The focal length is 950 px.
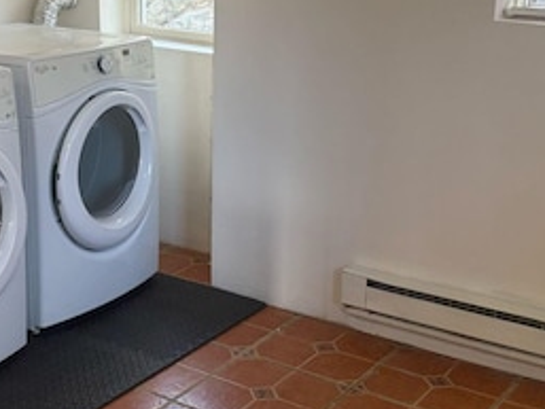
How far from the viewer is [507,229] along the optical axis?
3.09 m

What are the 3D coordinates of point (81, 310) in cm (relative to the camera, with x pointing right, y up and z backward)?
(-67, -37, -335)

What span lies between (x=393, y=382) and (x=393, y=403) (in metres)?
0.13

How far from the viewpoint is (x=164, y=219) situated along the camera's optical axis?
420 cm

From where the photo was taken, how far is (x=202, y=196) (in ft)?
13.4

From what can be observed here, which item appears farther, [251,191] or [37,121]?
[251,191]

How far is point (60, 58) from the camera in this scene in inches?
120

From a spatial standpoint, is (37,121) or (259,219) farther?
(259,219)

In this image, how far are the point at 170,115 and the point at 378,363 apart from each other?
149 centimetres

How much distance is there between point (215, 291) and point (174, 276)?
0.23 meters

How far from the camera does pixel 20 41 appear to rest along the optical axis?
3.32 m

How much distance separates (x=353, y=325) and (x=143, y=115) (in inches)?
41.9

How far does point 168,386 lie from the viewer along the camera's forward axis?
9.80ft

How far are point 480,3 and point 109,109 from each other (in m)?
1.29

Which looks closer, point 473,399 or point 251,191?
point 473,399

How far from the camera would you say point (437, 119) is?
3115 millimetres

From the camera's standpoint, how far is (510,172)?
9.99 feet

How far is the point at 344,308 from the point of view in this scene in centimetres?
342

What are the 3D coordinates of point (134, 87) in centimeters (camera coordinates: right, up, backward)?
(-50, 42, -339)

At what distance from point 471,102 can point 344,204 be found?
1.91 feet

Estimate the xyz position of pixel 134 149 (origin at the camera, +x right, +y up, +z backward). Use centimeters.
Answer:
(-52, 21, -354)
